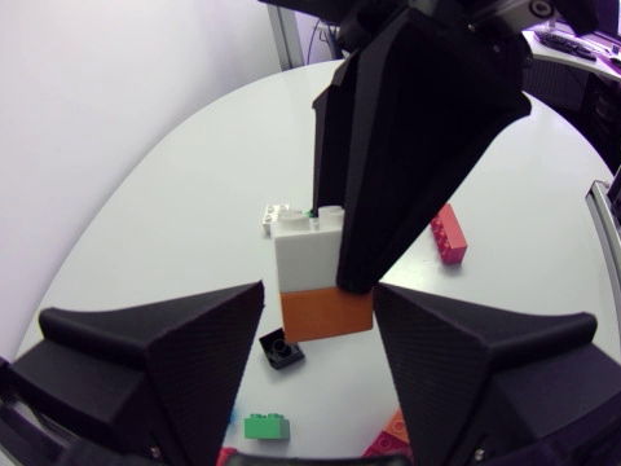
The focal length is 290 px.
distance camera to the point at x=362, y=295	10 cm
the point at x=211, y=124 depth value	61 cm
distance the point at x=320, y=245 to the point at x=278, y=326	23 cm
